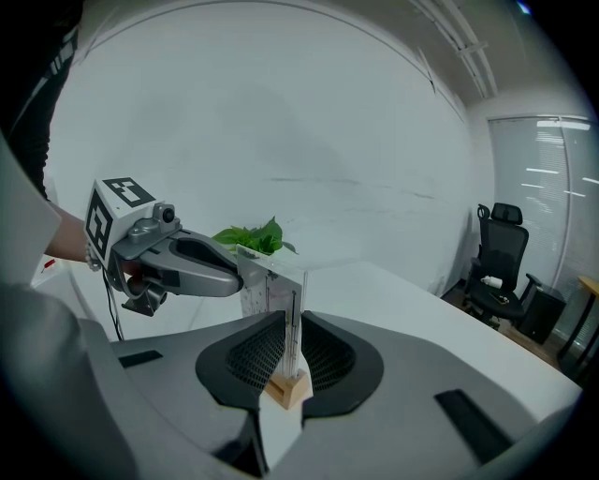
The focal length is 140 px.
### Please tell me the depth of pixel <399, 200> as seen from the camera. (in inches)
about 22.8 inches

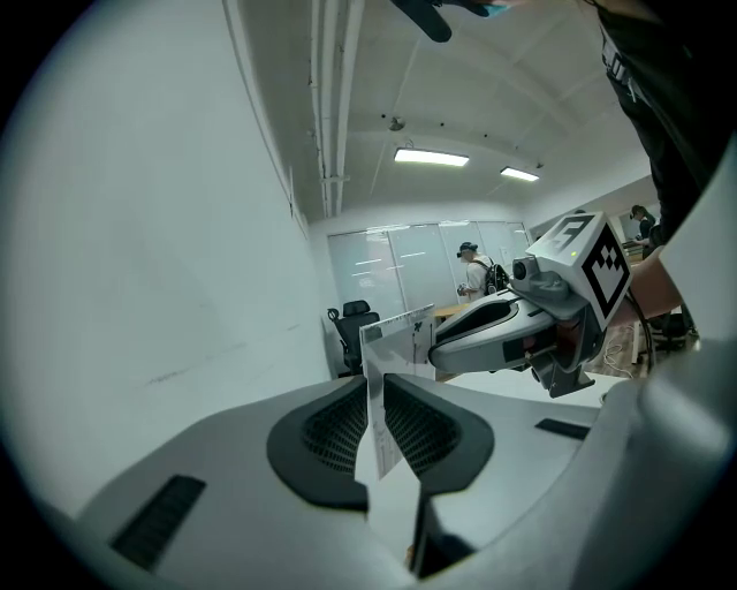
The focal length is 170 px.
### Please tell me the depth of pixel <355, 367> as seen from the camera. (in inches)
about 67.6 inches

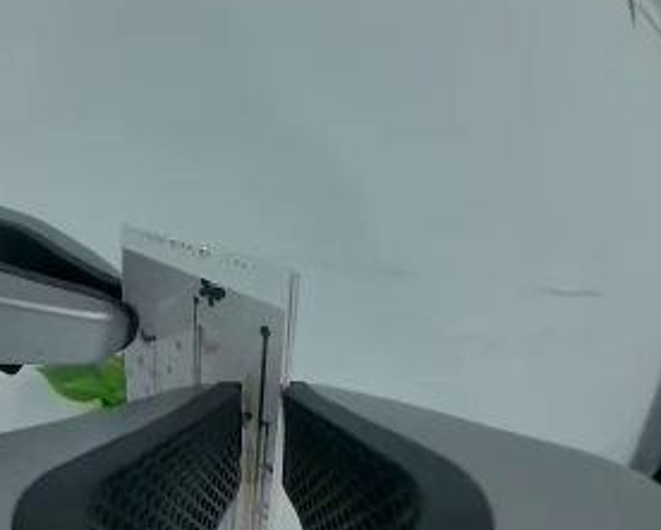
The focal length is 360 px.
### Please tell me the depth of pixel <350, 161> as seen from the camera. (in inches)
about 20.3 inches

